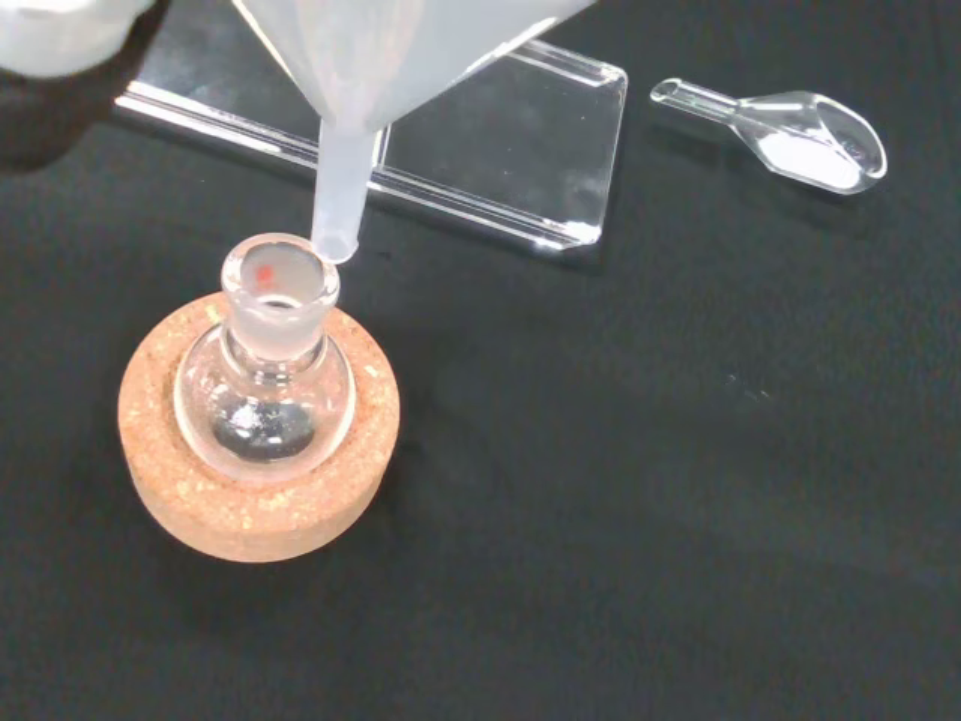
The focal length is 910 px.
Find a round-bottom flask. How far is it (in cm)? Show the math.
Location: (265, 397)
Edge pixels: (206, 332), (355, 396)
Span in the image = sqrt((355 - 206)^2 + (396 - 332)^2) = 162 px
Real span ≈ 4.5 cm
Distance = focal length * real span / span in the image = 910 * 4.5 / 162 = 25.3 cm
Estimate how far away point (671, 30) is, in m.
0.427
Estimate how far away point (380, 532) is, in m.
0.285
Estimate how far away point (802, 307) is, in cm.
36.9
